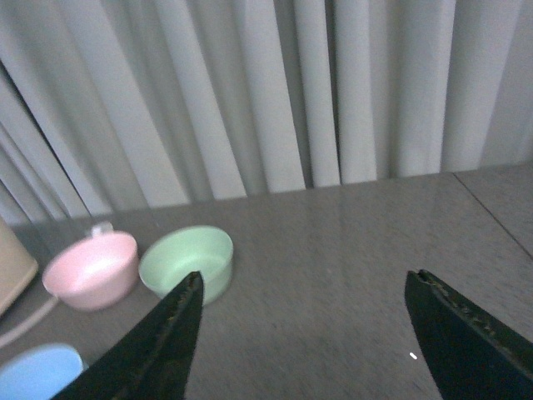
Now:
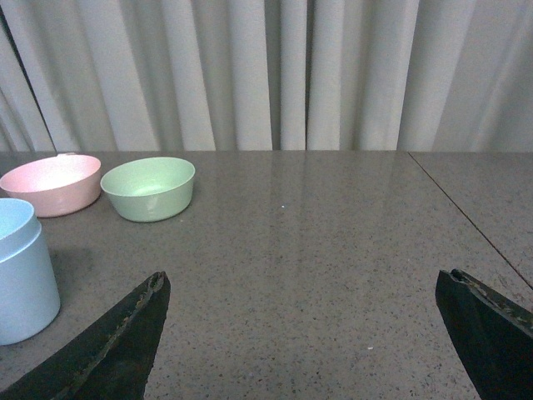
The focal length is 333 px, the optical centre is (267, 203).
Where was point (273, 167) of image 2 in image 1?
[310, 214]
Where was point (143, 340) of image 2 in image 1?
on the gripper
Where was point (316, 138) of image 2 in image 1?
[350, 170]
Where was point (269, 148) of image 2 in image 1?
[302, 187]
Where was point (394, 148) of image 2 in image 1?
[437, 169]
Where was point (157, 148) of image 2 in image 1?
[187, 201]
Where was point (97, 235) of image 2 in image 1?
hidden
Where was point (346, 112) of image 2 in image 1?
[381, 139]
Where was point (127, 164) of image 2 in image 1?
[162, 243]
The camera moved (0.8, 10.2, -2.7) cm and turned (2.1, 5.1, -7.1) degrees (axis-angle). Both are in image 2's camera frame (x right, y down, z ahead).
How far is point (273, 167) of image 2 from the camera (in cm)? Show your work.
Match in image 1: (310, 214)
Lens distortion: small
Corrected for the turn = (310, 214) rotated by (-2.1, -5.1, 7.1) degrees = (278, 229)
Parallax in y = 229 - 167 = 62 px
Pixels from centre = 229 - 203 = 26 px
Depth = (focal length * move down - pixels from centre * move ahead) / parallax = (333 * 10.2 - 26 * (-2.7)) / 62 = (3396.6 - (-70.2)) / 62 = 3466.8 / 62 = 55.9 cm
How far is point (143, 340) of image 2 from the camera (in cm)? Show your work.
Match in image 1: it moves with the camera, so can't triangulate
Depth by eye: about 8.2 cm
